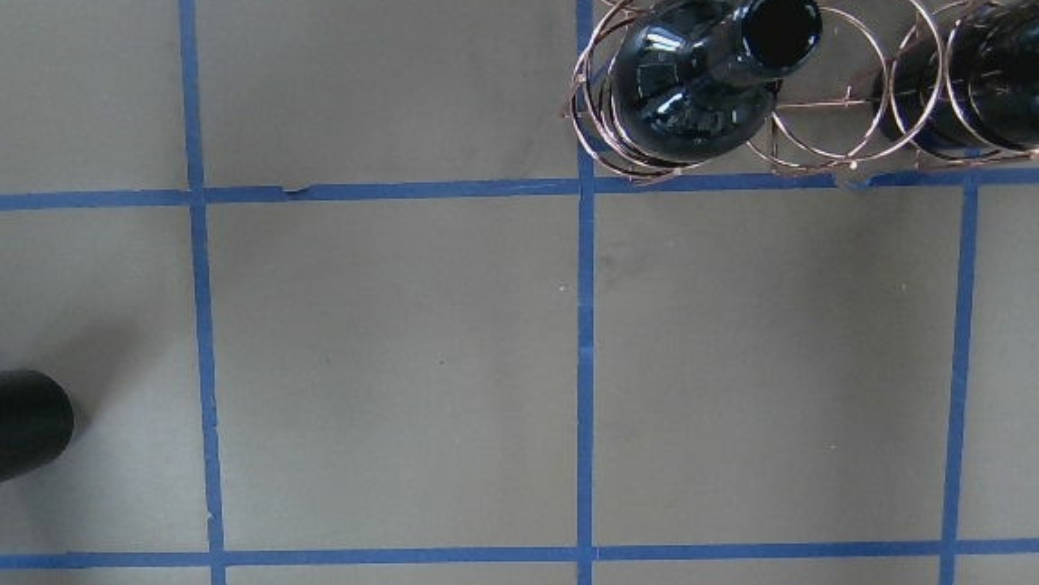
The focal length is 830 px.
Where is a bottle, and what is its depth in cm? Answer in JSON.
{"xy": [700, 64], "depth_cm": 31.7}
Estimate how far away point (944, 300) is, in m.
0.525
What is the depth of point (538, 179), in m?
0.520
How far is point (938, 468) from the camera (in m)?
0.540
